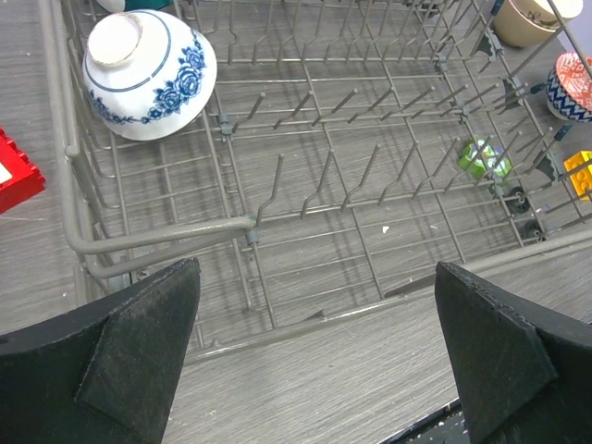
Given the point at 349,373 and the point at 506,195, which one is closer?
the point at 349,373

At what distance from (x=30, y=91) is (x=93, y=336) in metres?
0.42

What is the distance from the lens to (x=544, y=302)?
464mm

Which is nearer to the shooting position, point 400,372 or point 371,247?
point 400,372

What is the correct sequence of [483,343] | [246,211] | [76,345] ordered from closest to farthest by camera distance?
[76,345] → [483,343] → [246,211]

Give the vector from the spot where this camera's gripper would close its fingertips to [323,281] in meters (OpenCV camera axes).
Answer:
(0.021, 0.042, 0.257)

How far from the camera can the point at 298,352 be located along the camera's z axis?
0.37 meters

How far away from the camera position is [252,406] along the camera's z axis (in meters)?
0.35

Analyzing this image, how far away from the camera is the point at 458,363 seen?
121 millimetres

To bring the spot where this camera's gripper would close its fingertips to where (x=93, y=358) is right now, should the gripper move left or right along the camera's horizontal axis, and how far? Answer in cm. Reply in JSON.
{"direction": "left", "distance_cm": 4.9}

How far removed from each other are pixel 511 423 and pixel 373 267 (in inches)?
12.47

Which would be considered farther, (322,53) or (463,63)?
(463,63)

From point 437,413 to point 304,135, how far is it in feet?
1.08

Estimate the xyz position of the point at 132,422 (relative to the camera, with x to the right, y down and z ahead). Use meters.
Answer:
(-0.040, 0.049, 0.100)

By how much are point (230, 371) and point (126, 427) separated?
0.27 meters

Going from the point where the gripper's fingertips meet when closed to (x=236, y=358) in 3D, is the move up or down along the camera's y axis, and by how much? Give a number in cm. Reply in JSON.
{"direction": "down", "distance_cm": 10.3}

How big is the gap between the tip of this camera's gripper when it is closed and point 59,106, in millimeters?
112

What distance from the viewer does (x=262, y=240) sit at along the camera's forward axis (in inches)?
16.03

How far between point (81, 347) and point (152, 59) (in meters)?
0.29

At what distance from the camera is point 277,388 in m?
0.36

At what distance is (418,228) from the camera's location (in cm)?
46.0

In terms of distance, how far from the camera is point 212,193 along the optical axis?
0.41 m

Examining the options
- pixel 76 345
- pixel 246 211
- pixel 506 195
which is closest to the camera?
pixel 76 345

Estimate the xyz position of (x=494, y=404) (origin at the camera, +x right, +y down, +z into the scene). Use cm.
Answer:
(4.9, 4.5, 9.5)

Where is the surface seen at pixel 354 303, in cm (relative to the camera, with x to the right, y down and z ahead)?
(6.1, 8.4, 40.5)

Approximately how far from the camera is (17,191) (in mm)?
350

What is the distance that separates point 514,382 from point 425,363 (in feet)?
1.12
